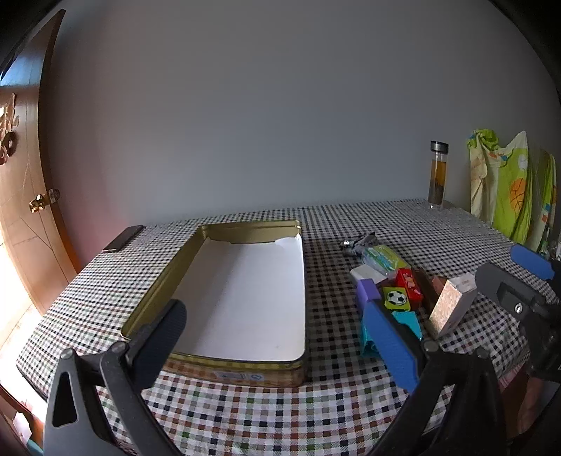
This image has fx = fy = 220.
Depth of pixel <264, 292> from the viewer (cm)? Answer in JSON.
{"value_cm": 28.9}
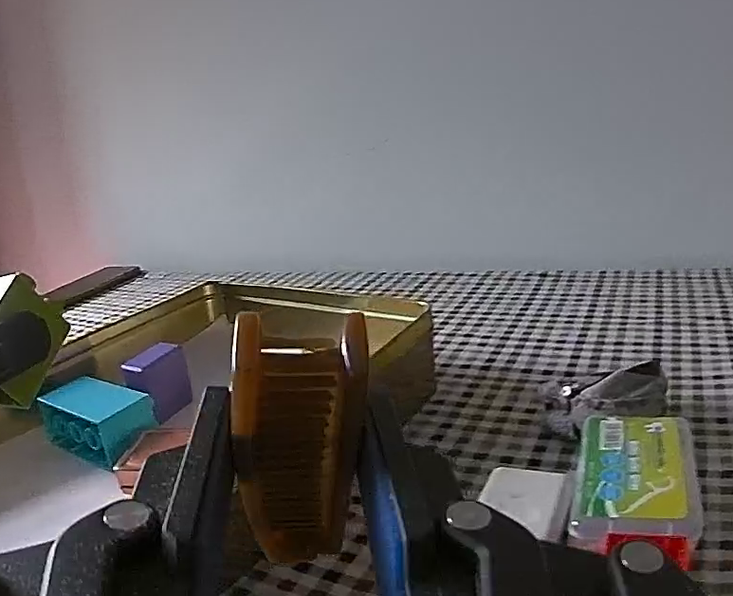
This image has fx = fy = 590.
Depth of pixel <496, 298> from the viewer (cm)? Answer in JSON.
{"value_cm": 48.7}
